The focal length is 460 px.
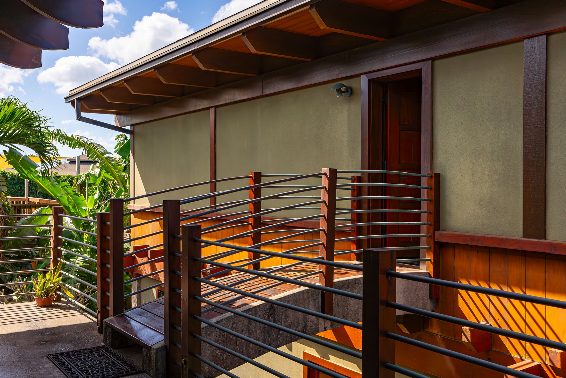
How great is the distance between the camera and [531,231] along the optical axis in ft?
13.8

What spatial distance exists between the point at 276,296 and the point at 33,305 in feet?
11.5

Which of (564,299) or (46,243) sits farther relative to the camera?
(46,243)

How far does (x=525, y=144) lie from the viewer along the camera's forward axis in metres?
4.29

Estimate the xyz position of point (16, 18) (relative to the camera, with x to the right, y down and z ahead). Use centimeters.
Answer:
(-187, -119, 320)

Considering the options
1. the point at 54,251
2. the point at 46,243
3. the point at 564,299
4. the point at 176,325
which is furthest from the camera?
the point at 46,243

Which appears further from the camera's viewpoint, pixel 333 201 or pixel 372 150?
pixel 372 150

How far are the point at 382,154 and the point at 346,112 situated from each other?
28.8 inches

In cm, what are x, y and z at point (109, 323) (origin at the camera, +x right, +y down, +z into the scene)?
(-152, 118, 401)

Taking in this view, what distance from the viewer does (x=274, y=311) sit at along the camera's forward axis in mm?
3879

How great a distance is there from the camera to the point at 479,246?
464 cm

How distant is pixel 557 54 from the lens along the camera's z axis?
160 inches

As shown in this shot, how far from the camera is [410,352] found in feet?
17.6

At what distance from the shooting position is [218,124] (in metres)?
8.22

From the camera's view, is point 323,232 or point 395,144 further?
point 395,144

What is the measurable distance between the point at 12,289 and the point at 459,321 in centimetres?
1075

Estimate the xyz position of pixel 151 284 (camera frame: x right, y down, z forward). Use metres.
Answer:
(-3.00, 2.18, 10.41)

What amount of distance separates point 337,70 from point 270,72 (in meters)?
1.37

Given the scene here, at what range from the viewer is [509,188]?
446 centimetres

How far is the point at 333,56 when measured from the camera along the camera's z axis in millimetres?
6074

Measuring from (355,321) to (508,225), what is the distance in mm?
1808

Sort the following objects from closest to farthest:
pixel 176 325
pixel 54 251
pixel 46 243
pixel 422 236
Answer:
pixel 176 325, pixel 422 236, pixel 54 251, pixel 46 243

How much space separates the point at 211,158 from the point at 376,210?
4476mm
